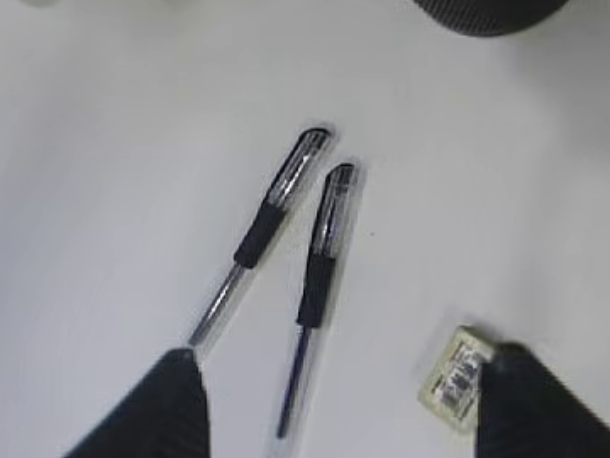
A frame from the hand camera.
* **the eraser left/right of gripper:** Right
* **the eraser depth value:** 12.0 in
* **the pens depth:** 13.4 in
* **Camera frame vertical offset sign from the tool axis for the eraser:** Down
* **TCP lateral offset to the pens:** Left: 0.3 in
